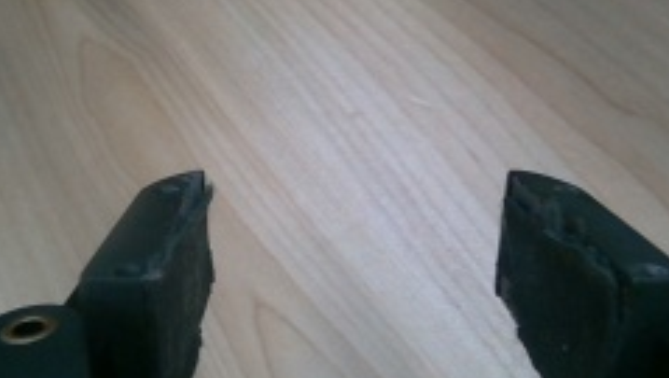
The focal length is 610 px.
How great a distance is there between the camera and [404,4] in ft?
0.723

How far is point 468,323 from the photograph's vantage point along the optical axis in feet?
0.550

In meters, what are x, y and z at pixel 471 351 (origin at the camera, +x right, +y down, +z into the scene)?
(0.036, 0.043, 0.164)

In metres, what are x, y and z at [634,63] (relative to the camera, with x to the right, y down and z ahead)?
(0.097, -0.041, 0.201)

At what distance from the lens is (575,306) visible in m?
0.083

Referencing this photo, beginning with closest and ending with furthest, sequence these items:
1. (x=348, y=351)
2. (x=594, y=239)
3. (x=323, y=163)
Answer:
1. (x=594, y=239)
2. (x=348, y=351)
3. (x=323, y=163)

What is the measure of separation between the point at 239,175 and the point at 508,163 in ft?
0.275

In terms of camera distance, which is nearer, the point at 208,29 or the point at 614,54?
the point at 614,54

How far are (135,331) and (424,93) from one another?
15.2cm

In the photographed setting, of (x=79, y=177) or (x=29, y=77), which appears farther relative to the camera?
(x=29, y=77)

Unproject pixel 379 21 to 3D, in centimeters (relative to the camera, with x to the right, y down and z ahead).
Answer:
(1.6, -6.0, 21.8)

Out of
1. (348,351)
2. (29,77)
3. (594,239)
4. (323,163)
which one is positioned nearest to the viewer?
(594,239)

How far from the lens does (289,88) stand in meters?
0.208

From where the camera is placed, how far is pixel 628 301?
0.242ft

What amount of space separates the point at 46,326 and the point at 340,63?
0.523 ft

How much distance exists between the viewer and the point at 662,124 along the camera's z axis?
19.0cm

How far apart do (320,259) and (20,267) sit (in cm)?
9.5

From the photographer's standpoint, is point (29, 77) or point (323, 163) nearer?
point (323, 163)

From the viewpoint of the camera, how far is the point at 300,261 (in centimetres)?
17.9

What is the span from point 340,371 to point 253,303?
3.1cm

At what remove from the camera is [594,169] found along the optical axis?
185 mm

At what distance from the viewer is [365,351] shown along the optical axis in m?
0.166

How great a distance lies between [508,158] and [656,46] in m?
0.066
